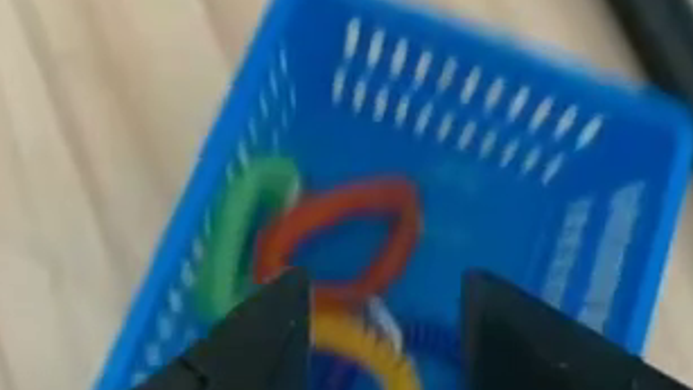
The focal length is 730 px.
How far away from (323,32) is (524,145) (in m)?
0.069

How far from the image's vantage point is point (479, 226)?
9.24 inches

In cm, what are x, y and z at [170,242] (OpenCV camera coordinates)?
(-4.1, 1.1, 16.8)

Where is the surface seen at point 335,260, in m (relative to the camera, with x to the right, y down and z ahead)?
(-0.004, 0.020, 0.228)

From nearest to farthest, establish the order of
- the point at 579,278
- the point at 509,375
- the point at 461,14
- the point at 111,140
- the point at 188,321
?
the point at 509,375, the point at 188,321, the point at 579,278, the point at 111,140, the point at 461,14

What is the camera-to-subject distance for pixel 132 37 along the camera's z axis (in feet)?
0.780

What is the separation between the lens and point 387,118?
0.231 meters

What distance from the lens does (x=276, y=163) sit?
193 millimetres

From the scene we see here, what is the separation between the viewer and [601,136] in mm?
200

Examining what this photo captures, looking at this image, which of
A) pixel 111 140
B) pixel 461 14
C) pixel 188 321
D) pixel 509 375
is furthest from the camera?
pixel 461 14

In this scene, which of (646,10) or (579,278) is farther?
(646,10)

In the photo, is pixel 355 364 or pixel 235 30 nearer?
pixel 355 364

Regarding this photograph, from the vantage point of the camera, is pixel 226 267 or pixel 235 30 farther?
pixel 235 30

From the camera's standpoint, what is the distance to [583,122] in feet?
0.652

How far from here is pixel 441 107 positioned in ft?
0.710

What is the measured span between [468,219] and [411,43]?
66 mm

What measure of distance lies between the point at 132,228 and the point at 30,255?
3.1cm

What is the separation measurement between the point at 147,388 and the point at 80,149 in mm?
176

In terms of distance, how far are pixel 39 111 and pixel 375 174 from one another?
109mm

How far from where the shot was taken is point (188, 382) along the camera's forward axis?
6.9cm

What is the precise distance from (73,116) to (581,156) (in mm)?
156

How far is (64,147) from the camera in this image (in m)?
0.227

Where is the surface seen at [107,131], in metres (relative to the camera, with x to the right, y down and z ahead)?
(-0.076, -0.020, 0.230)
